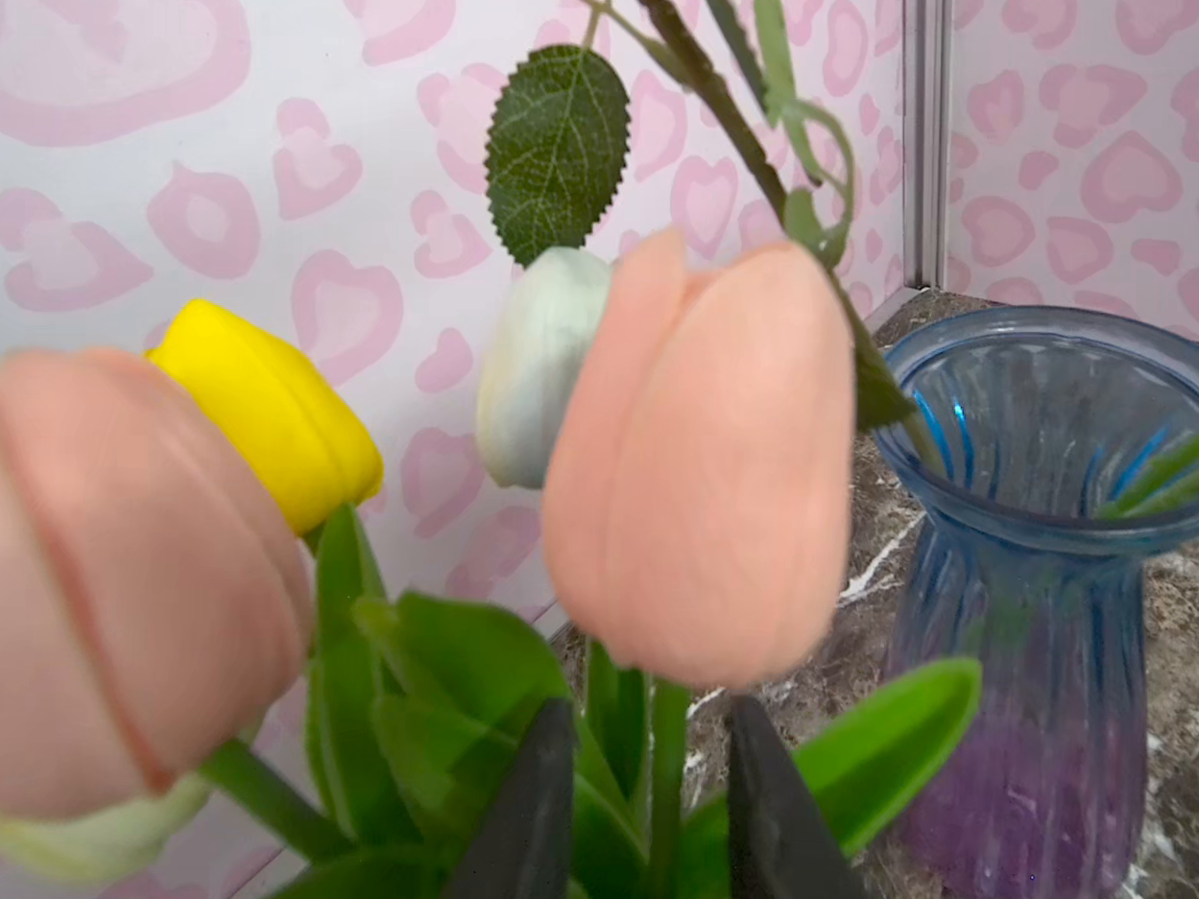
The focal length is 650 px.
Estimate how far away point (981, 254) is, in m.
0.688
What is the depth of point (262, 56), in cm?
28.9
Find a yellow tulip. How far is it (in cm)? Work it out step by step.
Pixel: (278, 407)
Endpoints: (183, 308), (353, 505)
Span in pixels = sqrt((353 - 183)^2 + (505 - 308)^2) = 260 px
True span: about 4.2 cm
Distance from the camera = focal length * true span / span in pixels = 650 * 4.2 / 260 = 10.5 cm
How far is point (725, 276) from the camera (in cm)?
6.9
